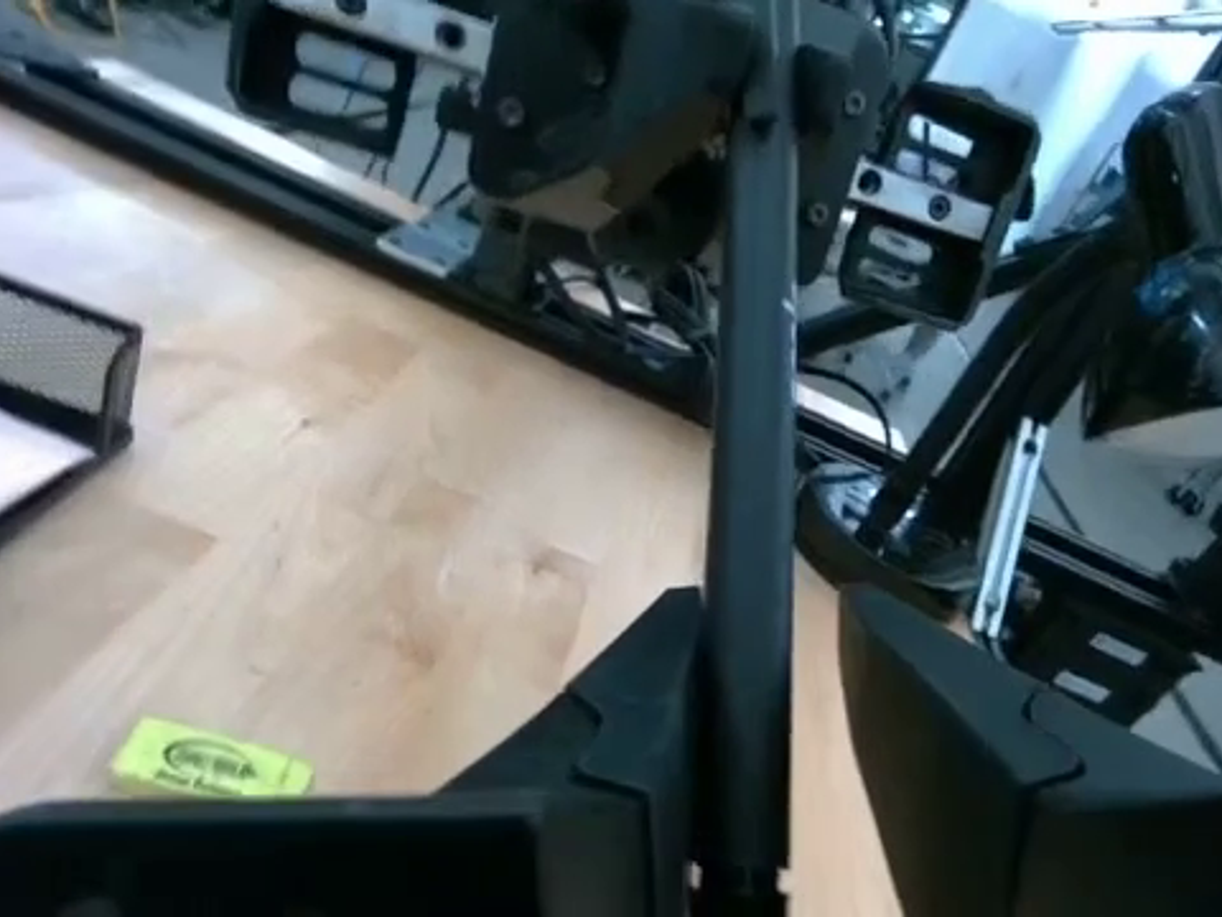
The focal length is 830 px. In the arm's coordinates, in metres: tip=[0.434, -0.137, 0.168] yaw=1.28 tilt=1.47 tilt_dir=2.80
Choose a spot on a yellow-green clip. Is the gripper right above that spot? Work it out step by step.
Yellow-green clip: at (212, 760)
Spot straight below the gripper: below the picture
Gap right in the picture ≈ -0.083 m
Gap up in the picture ≈ 0.084 m
Picture right, in the arm's axes = (cos(yaw), sin(yaw)) = (cos(1.28), sin(1.28)) = (0.287, 0.958)
Picture up, in the arm's axes = (-sin(yaw), cos(yaw)) = (-0.958, 0.287)
Move = gap right × picture right + gap up × picture up = -0.083 × (0.287, 0.958) + 0.084 × (-0.958, 0.287) = (-0.104, -0.055) m
Target = tip + move = (0.434, -0.137) + (-0.104, -0.055) = (0.330, -0.192) m
Length of the move = √((-0.104)² + (-0.055)²) = 0.118 m
Lined up (within 0.02 m)? 0.118 ≥ 0.02, so no
